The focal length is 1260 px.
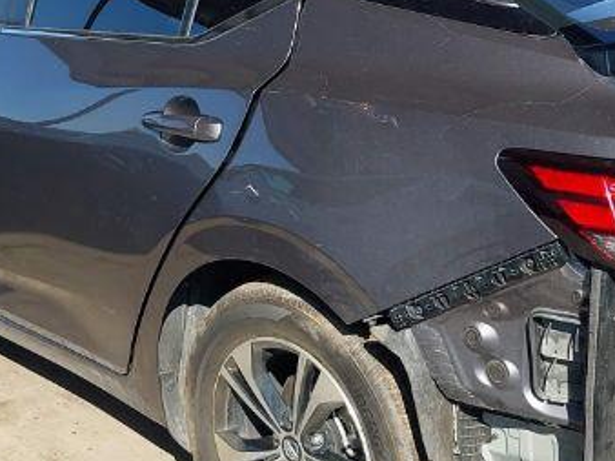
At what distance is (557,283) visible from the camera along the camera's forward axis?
241 cm

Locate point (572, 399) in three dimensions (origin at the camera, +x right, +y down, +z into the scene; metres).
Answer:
(0.52, 0.33, 2.46)

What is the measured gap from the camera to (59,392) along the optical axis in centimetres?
436

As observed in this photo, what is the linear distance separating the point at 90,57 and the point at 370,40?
0.97 m

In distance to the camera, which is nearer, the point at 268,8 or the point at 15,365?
the point at 268,8

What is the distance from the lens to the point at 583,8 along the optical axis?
8.42 feet

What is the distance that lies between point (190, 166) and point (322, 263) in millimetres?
488

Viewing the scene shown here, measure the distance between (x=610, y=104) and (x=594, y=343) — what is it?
45 centimetres

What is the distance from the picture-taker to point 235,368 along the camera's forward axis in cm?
313

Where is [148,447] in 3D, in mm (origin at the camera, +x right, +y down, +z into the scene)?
(-491, 671, 3975)

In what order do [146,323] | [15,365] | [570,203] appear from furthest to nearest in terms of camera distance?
[15,365], [146,323], [570,203]

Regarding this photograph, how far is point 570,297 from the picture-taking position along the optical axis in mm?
2401

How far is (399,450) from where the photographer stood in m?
2.77

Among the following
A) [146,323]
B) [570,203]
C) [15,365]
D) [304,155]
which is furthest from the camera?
[15,365]

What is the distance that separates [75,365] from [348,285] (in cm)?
129

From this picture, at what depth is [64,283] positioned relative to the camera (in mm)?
3600

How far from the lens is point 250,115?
2.91m

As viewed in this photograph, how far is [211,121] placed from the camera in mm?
2992

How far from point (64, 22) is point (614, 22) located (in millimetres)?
1719

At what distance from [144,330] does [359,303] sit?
0.86 meters

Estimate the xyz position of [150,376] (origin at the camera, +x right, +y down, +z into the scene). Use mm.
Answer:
(-420, 391, 3442)

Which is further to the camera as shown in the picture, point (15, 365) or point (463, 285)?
point (15, 365)
